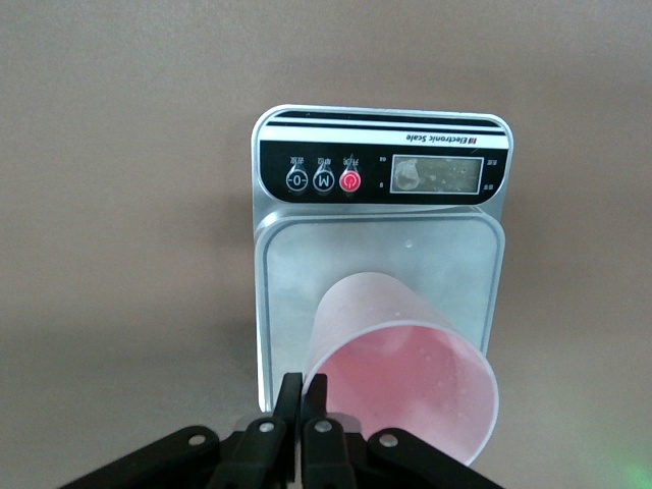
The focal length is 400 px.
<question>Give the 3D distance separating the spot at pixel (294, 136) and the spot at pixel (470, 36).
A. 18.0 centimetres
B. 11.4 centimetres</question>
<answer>B</answer>
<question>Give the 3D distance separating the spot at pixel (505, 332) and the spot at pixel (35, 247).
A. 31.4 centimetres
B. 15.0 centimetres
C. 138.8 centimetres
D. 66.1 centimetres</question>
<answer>A</answer>
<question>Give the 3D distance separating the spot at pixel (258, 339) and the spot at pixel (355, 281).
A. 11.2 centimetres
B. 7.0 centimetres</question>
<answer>B</answer>
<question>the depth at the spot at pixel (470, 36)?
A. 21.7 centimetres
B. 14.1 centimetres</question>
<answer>A</answer>
